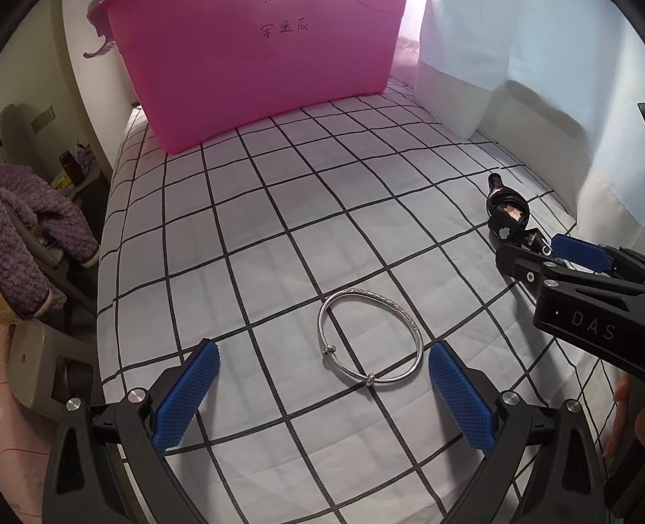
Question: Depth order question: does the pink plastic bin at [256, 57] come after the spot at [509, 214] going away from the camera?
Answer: yes

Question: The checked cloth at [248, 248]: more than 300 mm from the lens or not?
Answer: no

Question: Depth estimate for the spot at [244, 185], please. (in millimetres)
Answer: 182 mm

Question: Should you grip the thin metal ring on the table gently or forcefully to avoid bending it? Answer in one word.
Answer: Gently

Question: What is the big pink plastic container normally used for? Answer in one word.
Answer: Storage

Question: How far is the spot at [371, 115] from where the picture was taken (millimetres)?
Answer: 256 mm

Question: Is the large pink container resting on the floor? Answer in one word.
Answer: No

